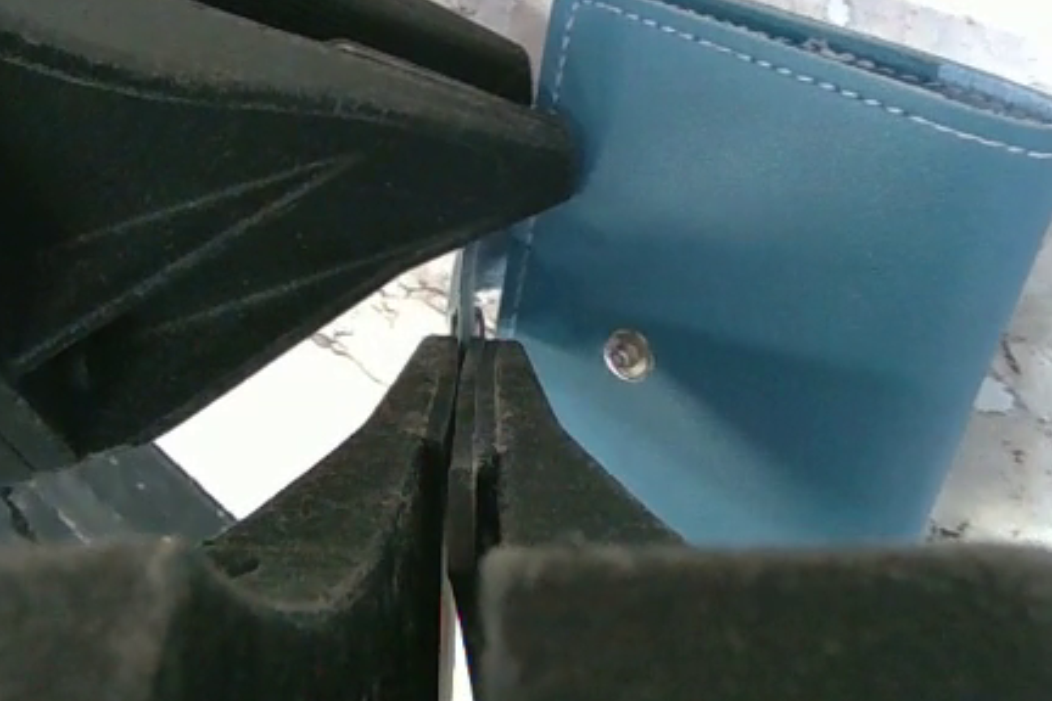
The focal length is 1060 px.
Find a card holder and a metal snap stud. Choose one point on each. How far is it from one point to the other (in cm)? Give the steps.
Card holder: pixel (765, 281), depth ≈ 14.5 cm
Metal snap stud: pixel (629, 356), depth ≈ 16.0 cm
Difference across the image ≈ 2.1 cm
Depth difference = 16.0 - 14.5 = 1.5 cm
Distance = √(difference across the image² + depth difference²) = √(2.1² + 1.5²) = 2.6 cm
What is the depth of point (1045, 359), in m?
0.14
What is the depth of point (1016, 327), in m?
0.14
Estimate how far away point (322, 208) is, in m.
0.14
